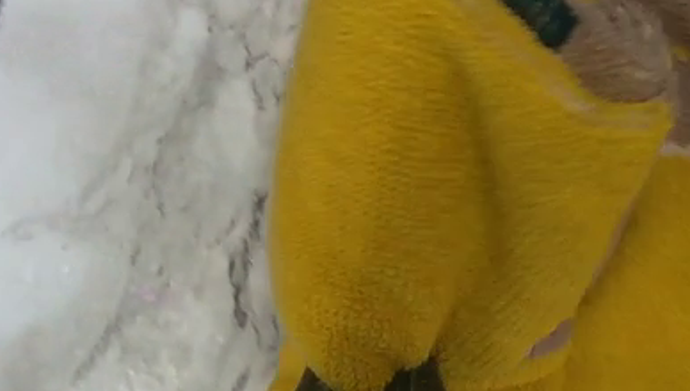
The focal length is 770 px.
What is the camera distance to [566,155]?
0.12 metres

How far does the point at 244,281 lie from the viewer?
0.17 m

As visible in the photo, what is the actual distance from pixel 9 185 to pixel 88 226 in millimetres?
19

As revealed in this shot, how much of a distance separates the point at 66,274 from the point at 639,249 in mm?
124

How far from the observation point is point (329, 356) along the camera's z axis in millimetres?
119

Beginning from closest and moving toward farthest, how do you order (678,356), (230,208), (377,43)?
(377,43), (678,356), (230,208)

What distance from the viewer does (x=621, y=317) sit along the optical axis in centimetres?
14.9

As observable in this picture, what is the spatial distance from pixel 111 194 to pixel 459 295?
0.289ft

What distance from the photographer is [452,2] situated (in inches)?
4.45

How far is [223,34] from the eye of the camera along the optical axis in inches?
6.70

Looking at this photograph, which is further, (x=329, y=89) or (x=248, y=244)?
(x=248, y=244)

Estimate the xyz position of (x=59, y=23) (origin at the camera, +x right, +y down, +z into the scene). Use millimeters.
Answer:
(-60, -36, 174)

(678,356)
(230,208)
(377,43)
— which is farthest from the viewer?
(230,208)

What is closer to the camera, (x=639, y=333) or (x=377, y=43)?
(x=377, y=43)

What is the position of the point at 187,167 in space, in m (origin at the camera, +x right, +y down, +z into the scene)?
(-0.034, -0.006, 0.173)

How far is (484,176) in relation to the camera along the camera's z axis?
11.9cm

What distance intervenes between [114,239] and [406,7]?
0.09 m

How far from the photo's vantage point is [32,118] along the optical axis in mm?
176

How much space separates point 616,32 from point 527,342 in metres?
0.05

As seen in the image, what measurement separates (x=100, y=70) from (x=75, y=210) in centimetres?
3.1

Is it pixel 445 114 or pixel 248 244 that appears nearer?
pixel 445 114

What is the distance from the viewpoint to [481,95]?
0.379ft

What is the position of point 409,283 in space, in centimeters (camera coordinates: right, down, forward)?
(1.0, 1.4, 11.9)
